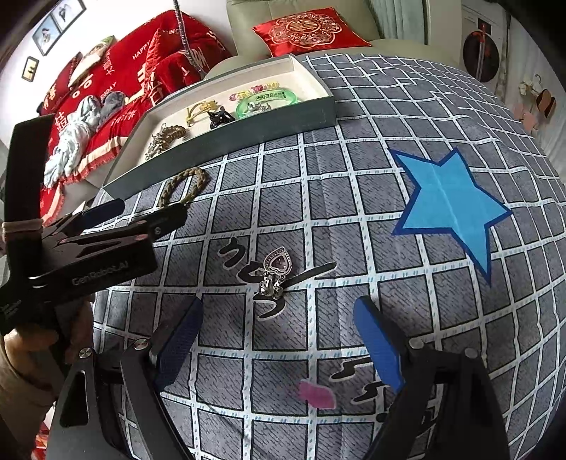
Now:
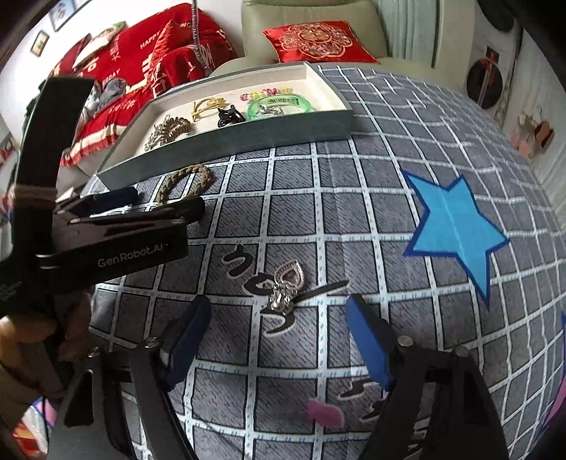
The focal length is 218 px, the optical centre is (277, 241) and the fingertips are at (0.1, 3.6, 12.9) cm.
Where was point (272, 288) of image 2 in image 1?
[262, 275]
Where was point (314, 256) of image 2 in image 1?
[302, 242]
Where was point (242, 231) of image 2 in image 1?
[235, 225]
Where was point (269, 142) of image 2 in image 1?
[258, 137]
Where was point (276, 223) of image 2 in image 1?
[266, 214]
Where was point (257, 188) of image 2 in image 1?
[248, 183]
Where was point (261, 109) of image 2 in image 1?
[250, 107]
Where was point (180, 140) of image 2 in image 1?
[175, 146]
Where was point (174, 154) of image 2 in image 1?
[171, 160]
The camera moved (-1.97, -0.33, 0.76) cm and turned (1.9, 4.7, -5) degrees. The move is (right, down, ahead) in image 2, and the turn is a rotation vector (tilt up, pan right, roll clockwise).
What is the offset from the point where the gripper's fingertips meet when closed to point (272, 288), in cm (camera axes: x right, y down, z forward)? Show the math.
In image 1: (262, 275)
Lens distortion: small
Corrected for the turn = (262, 275) rotated by (-1.9, -4.7, 5) degrees = (240, 281)
Shift in x = 240 - 272 = -32 px
Pixels from centre = 240 - 277 = -37 px
Depth = (focal length * move right - pixels from centre * move ahead) / shift = (218 * (-1.97) - (-37) * 0.76) / (-32) = (-429.46 - (-28.12)) / (-32) = -401.34 / (-32) = 12.5 cm
Right of the camera = (x - centre x) * depth / focal length = (272 - 277) * 12.5 / 218 = -0.3 cm
Down from the camera = (y - centre y) * depth / focal length = (288 - 241) * 12.5 / 218 = 2.7 cm
Offset = (right, down, depth) - fingertips = (-0.3, 2.7, 12.5) - (0.1, 3.6, 12.9) = (-0.4, -0.9, -0.4) cm
Would the fingertips close on that exact spot? yes
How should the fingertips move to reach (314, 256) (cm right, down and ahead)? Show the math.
In image 1: (302, 242)
Lens distortion: small
Corrected for the turn = (302, 242) rotated by (-1.9, -4.7, 5) degrees = (284, 251)
Shift in x = 284 - 314 = -30 px
Pixels from centre = 284 - 277 = 7 px
Depth = (focal length * move right - pixels from centre * move ahead) / shift = (218 * (-1.97) - 7 * 0.76) / (-30) = (-429.46 - 5.32) / (-30) = -434.78 / (-30) = 14.5 cm
Right of the camera = (x - centre x) * depth / focal length = (314 - 277) * 14.5 / 218 = 2.5 cm
Down from the camera = (y - centre y) * depth / focal length = (256 - 241) * 14.5 / 218 = 1.0 cm
Offset = (right, down, depth) - fingertips = (2.5, 1.0, 14.5) - (0.1, 3.6, 12.9) = (2.4, -2.6, 1.6) cm
Would the fingertips close on that exact spot? no
